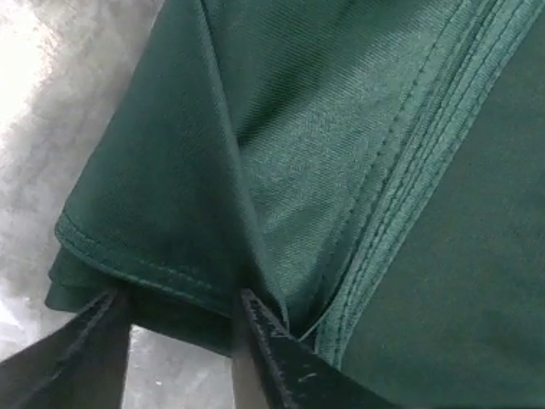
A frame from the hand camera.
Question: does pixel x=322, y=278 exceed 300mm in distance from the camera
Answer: no

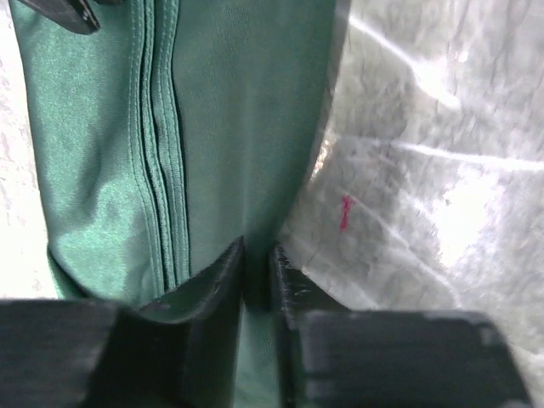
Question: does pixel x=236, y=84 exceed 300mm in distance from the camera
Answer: no

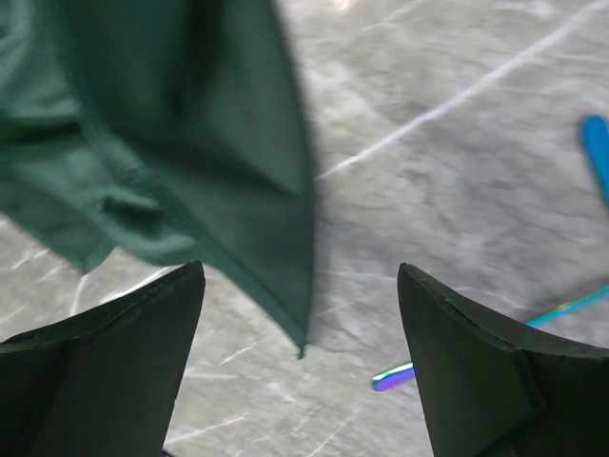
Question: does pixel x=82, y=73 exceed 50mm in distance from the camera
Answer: yes

